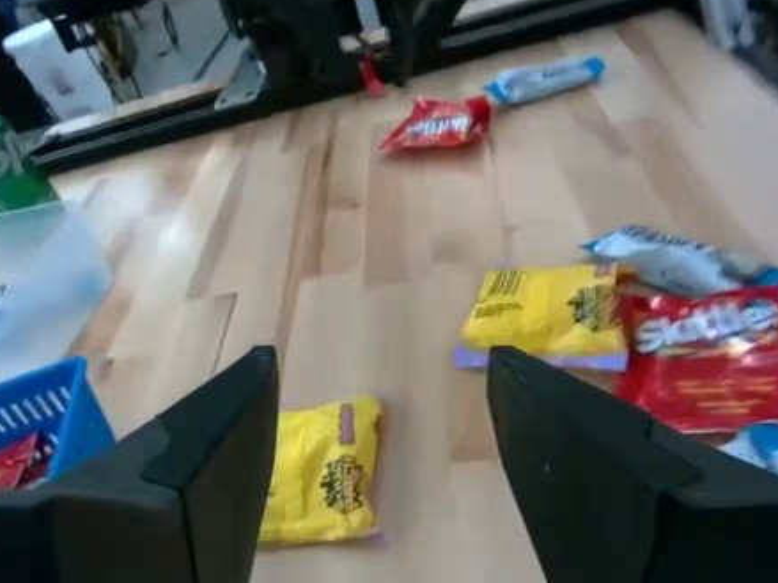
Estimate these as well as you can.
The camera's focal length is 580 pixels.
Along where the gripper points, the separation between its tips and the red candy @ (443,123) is 36.4 cm.
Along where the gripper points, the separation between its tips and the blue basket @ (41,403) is 15.6 cm.
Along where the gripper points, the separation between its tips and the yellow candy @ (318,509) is 9.1 cm.
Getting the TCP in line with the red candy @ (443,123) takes 7.5 cm to the right and 1.0 cm up.
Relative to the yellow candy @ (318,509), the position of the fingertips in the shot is higher.
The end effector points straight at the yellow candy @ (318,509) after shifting 1.7 cm to the left and 11.8 cm down.
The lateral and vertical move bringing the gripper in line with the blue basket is 16.1 cm to the left and 11.0 cm down.
